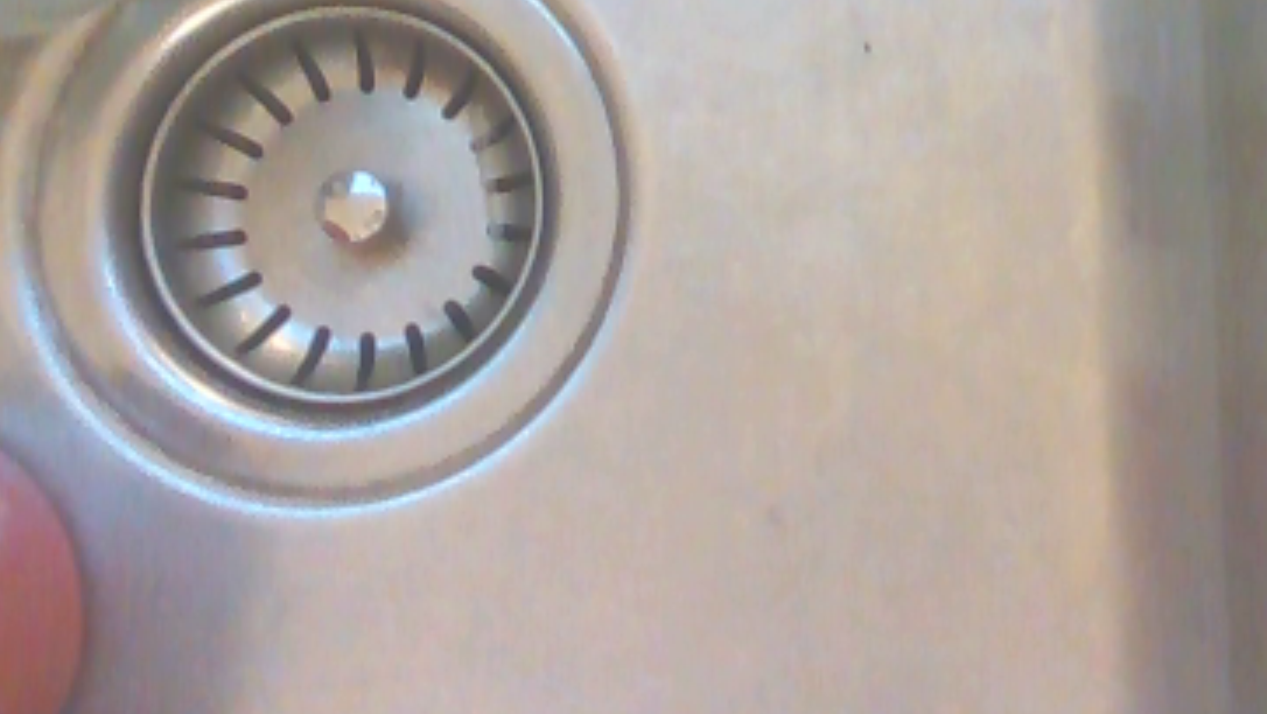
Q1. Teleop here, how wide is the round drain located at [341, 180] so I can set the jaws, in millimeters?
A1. About 77 mm.

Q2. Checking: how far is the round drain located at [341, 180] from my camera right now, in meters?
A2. About 0.411 m.

